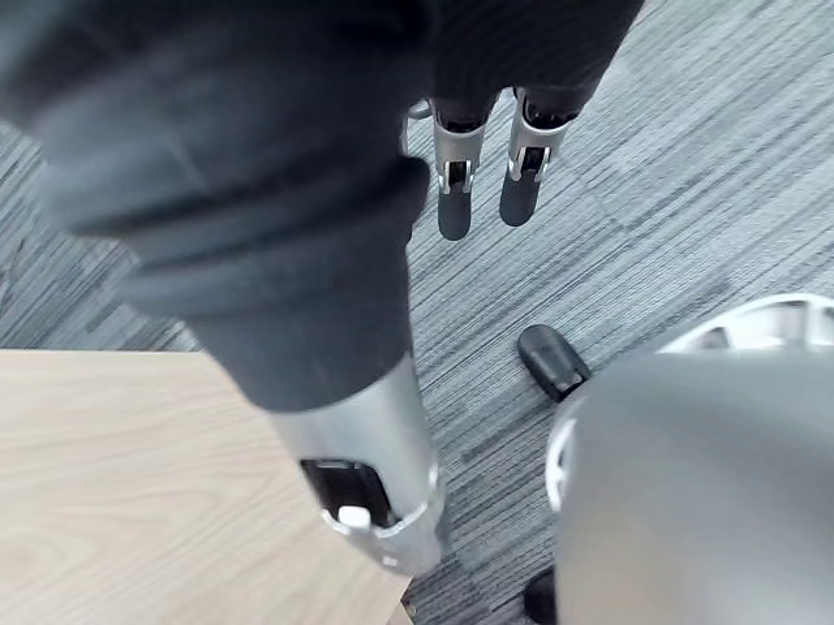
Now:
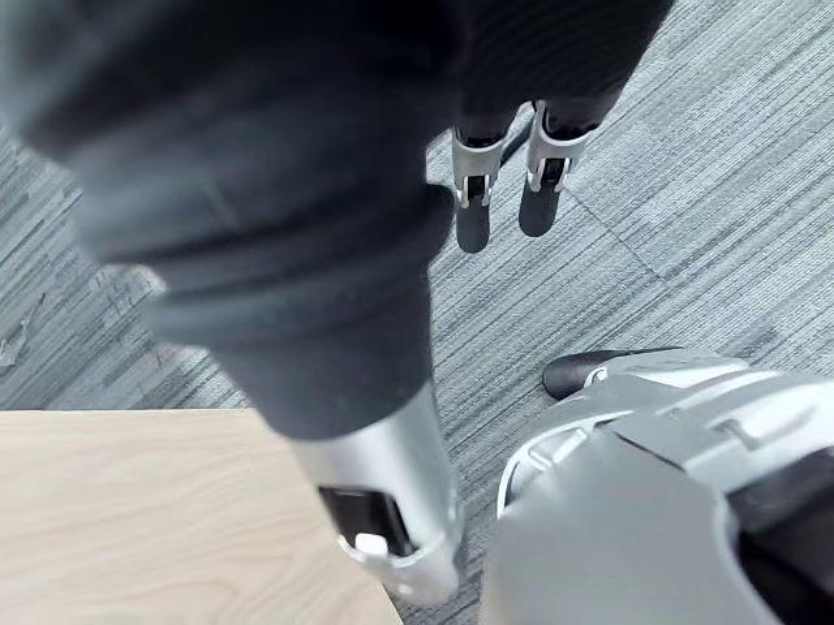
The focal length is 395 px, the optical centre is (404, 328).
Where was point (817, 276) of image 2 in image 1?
[777, 228]
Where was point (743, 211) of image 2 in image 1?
[712, 159]
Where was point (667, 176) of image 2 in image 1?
[641, 120]
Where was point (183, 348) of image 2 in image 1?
hidden
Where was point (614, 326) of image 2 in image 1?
[575, 276]
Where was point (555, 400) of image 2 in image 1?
[515, 347]
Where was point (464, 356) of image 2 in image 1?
[431, 304]
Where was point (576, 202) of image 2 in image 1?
hidden
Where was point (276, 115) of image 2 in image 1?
on the gripper
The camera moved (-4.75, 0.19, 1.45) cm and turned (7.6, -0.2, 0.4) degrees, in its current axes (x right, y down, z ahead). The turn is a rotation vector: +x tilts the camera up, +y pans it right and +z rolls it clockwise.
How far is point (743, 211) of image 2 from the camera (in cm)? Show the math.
Match in image 1: (712, 159)
Lens distortion: small
Corrected for the turn = (712, 159) rotated by (-7.6, 0.2, -0.4) degrees = (699, 216)
Disparity in x = 699 - 743 = -44 px
Pixels from centre = 699 - 404 = 295 px
Depth = (focal length · move right - pixels from centre · move ahead) / disparity = (395 · (-4.75) - 295 · 1.45) / (-44) = (-1876.25 - 427.75) / (-44) = -2304 / (-44) = 52.4 cm
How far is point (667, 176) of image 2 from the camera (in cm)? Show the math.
Match in image 1: (641, 120)
Lens distortion: small
Corrected for the turn = (641, 120) rotated by (-7.6, 0.2, -0.4) degrees = (628, 181)
Disparity in x = 628 - 667 = -39 px
Pixels from centre = 628 - 404 = 224 px
Depth = (focal length · move right - pixels from centre · move ahead) / disparity = (395 · (-4.75) - 224 · 1.45) / (-39) = (-1876.25 - 324.8) / (-39) = -2201.05 / (-39) = 56.4 cm
